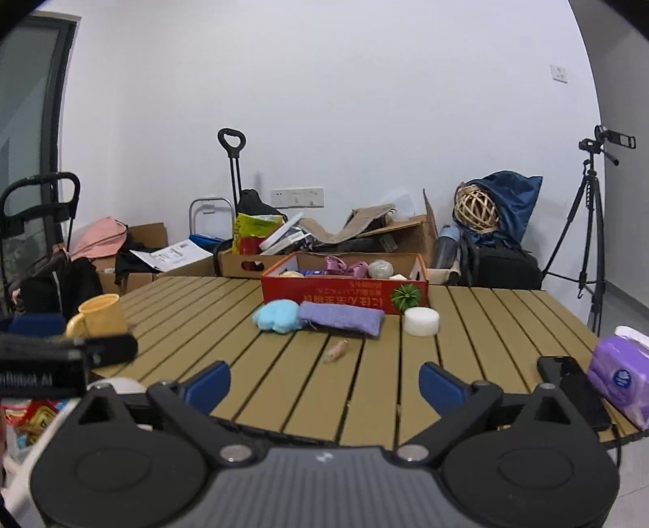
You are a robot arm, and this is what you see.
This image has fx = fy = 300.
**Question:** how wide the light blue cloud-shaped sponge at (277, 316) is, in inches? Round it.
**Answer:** Close to 3 in.

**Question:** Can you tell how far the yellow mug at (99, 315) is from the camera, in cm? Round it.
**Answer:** The depth is 43 cm.

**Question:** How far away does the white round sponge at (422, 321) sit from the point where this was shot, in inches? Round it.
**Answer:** About 18 in from the camera.

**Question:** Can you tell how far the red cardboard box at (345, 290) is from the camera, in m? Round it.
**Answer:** 0.55 m or so.

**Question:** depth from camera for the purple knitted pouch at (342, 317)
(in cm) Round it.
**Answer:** 48 cm, roughly.

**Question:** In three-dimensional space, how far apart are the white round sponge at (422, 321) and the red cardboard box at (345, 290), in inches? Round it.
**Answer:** About 6 in apart.

